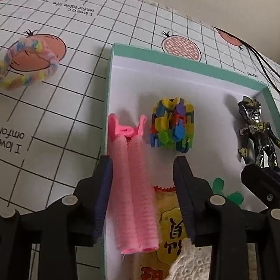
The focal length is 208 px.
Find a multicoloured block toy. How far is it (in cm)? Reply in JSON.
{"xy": [172, 125], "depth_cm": 16.6}
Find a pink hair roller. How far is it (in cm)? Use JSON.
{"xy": [137, 197], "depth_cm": 11.9}
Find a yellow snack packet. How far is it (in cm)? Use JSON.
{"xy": [169, 228], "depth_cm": 12.3}
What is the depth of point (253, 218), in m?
0.067
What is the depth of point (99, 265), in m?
0.120
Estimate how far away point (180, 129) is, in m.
0.161
